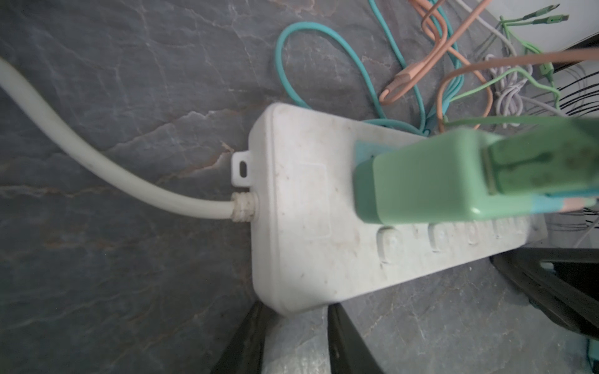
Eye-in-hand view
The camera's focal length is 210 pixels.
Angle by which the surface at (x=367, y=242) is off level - 2 deg
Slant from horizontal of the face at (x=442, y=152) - 86 deg
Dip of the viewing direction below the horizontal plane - 59 deg
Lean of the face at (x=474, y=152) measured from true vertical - 68 deg
